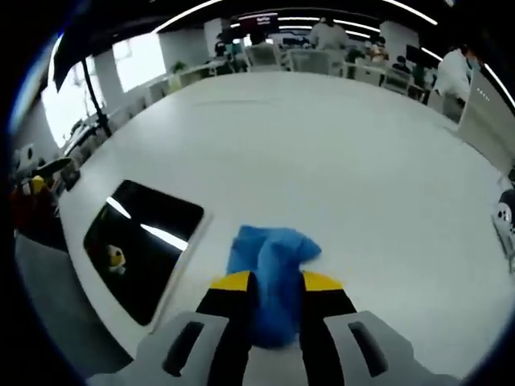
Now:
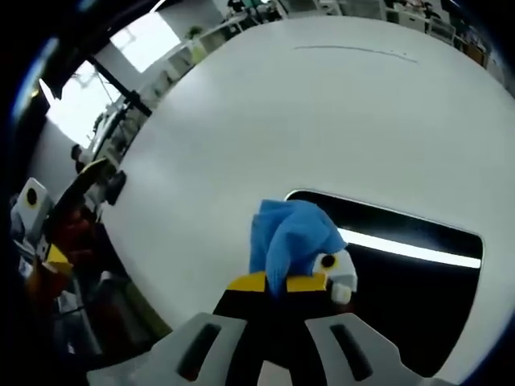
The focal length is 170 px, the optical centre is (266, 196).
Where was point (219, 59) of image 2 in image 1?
[159, 105]
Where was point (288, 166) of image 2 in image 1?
[131, 170]
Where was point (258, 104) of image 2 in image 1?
[144, 142]
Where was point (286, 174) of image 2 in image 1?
[129, 174]
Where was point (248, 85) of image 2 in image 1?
[150, 129]
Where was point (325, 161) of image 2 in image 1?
[143, 168]
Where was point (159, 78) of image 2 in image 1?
[136, 102]
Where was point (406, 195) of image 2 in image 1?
[163, 180]
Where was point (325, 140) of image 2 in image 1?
[150, 159]
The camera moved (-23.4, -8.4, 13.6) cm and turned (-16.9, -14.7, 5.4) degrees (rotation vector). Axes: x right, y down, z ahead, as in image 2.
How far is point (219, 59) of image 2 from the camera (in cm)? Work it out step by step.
In image 1: (159, 105)
Lens distortion: too large to triangulate
Depth ≈ 43.2 cm
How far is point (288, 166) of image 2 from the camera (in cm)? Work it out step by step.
In image 1: (131, 170)
Lens distortion: too large to triangulate
Depth ≈ 16.9 cm
